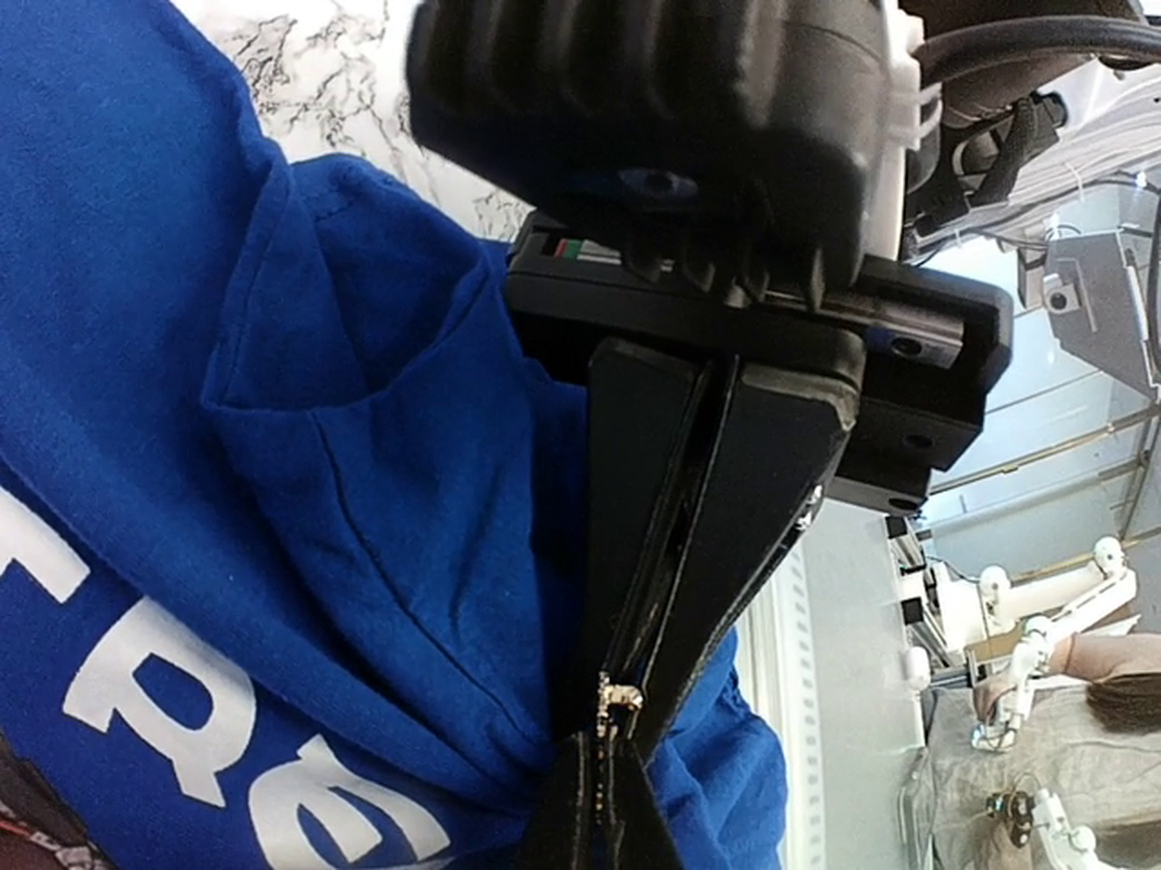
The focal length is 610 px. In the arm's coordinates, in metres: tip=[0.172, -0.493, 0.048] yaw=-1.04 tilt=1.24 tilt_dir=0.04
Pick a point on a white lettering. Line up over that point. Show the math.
White lettering: at (102, 689)
Where the gripper would land: (513, 766)
Offset right in the image ≈ -0.070 m
Offset up in the image ≈ 0.001 m
Image right, in the arm's axes = (cos(yaw), sin(yaw)) = (cos(-1.04), sin(-1.04)) = (0.506, -0.862)
Image up, in the arm's axes = (-sin(yaw), cos(yaw)) = (0.862, 0.506)
Move = offset right · image right + offset up · image up = -0.070 · (0.506, -0.862) + 0.001 · (0.862, 0.506) = (-0.035, 0.061) m
Target = tip + move = (0.172, -0.493) + (-0.035, 0.061) = (0.137, -0.432) m
Length of the move = √((-0.035)² + 0.061²) = 0.070 m
Lined up before the move (within 0.02 m)? 0.070 ≥ 0.02, so no
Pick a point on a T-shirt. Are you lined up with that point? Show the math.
T-shirt: at (292, 463)
Where the gripper would land: (513, 766)
Offset right in the image ≈ -0.054 m
Offset up in the image ≈ 0.041 m
Image right, in the arm's axes = (cos(yaw), sin(yaw)) = (cos(-1.04), sin(-1.04)) = (0.506, -0.862)
Image up, in the arm's axes = (-sin(yaw), cos(yaw)) = (0.862, 0.506)
Move = offset right · image right + offset up · image up = -0.054 · (0.506, -0.862) + 0.041 · (0.862, 0.506) = (0.008, 0.067) m
Target = tip + move = (0.172, -0.493) + (0.008, 0.067) = (0.180, -0.426) m
Length of the move = √(0.008² + 0.067²) = 0.067 m
Lined up (within 0.02 m)? 0.067 ≥ 0.02, so no
